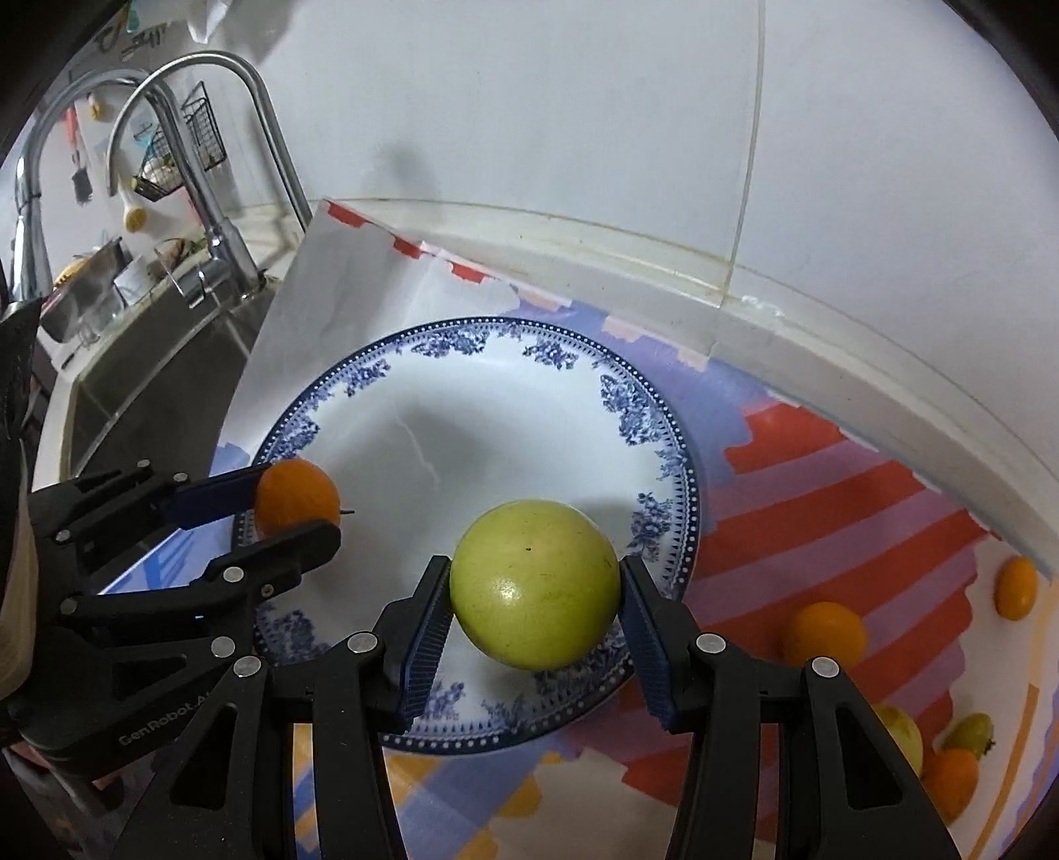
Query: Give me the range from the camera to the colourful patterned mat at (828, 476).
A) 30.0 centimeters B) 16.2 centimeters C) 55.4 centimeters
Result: B
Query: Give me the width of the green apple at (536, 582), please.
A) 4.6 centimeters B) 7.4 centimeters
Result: A
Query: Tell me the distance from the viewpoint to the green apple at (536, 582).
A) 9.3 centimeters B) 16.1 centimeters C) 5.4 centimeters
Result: A
